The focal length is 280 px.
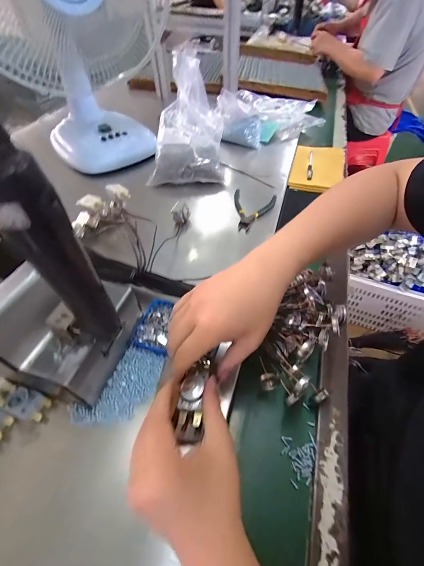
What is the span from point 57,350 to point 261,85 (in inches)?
44.22

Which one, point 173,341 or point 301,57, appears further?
point 301,57

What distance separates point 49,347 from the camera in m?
0.308

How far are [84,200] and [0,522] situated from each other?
0.442 metres

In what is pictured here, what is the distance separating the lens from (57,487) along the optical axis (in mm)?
414

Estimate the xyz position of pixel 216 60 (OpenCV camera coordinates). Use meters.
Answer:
(0.018, -0.833, 0.952)

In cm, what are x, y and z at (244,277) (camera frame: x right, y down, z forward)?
(3.7, -0.8, 29.7)

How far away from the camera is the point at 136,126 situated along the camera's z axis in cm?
72.0

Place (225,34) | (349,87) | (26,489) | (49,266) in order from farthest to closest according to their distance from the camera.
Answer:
(349,87) → (225,34) → (26,489) → (49,266)

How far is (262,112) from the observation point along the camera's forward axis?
2.741 ft

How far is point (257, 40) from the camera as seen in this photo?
65.01 inches

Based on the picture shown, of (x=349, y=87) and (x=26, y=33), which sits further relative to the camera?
(x=349, y=87)

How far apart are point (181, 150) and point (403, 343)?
1048mm

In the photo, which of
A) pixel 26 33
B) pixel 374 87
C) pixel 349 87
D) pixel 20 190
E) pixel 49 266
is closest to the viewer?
pixel 20 190

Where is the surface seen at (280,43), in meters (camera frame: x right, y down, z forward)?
(0.457, -1.609, 1.660)

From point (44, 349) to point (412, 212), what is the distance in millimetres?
445

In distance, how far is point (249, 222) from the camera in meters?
0.531

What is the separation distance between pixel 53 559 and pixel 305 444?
0.987 feet

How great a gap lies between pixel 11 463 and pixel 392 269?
1.162 metres

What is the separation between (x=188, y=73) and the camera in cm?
66.5

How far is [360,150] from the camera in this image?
1471 millimetres

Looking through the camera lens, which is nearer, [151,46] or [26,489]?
[26,489]

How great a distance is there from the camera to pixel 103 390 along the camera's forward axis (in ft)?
1.164
